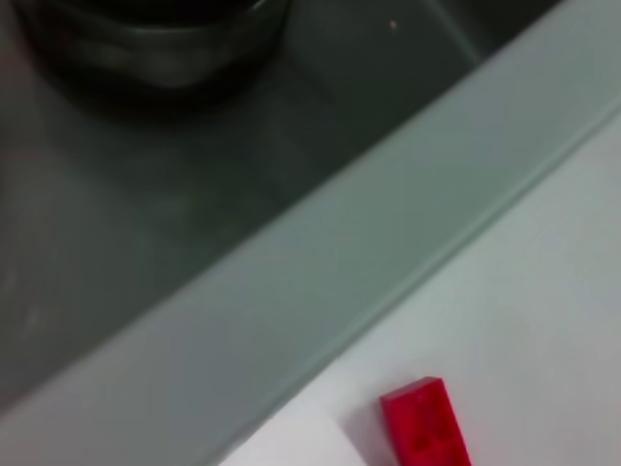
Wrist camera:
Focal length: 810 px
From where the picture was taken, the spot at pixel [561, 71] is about 7.0 cm away.
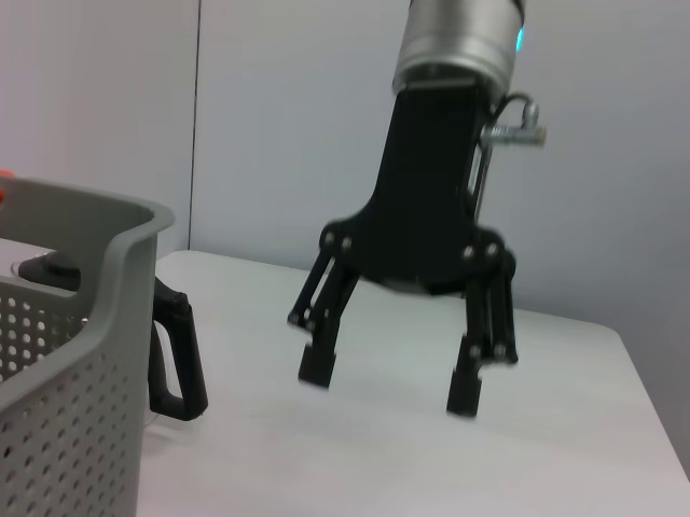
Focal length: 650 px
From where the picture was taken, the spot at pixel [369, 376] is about 60.6 cm away.
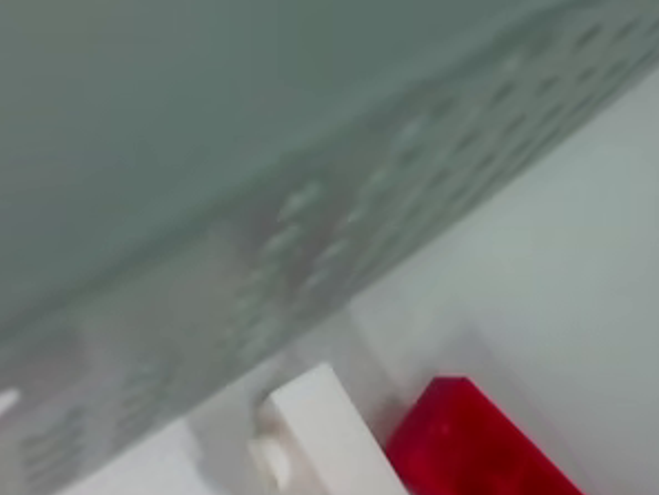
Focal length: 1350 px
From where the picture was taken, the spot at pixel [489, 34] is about 4.6 cm away.
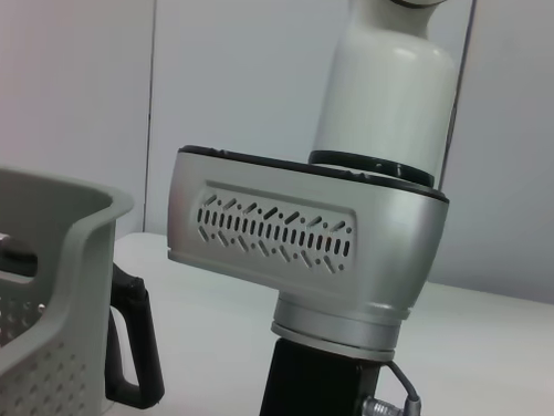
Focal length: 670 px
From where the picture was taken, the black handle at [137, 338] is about 45.1 cm away.
